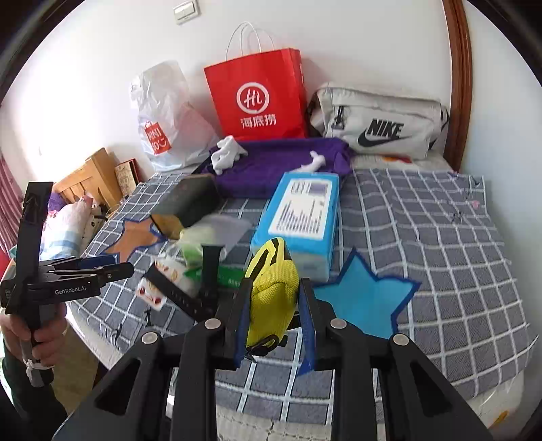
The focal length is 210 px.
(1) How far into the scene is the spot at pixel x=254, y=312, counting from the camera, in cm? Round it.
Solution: 11
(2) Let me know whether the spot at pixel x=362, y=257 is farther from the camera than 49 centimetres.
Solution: no
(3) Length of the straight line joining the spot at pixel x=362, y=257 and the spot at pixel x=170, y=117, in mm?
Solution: 529
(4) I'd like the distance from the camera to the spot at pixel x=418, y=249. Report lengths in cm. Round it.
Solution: 24
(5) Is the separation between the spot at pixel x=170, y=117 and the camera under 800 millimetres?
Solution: yes
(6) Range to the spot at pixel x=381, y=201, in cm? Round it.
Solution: 32
